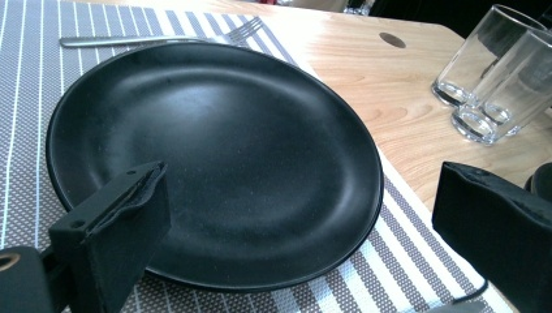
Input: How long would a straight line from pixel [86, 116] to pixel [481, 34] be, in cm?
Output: Somewhere around 39.4 cm.
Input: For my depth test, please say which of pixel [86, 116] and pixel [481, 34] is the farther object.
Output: Pixel [481, 34] is further away.
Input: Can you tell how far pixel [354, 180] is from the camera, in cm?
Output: It's roughly 20.3 cm from the lens.
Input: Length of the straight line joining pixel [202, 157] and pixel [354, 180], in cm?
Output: Approximately 10.8 cm.
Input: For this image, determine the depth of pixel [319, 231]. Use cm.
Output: About 17.1 cm from the camera.
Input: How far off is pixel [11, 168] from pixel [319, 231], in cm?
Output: About 18.0 cm apart.
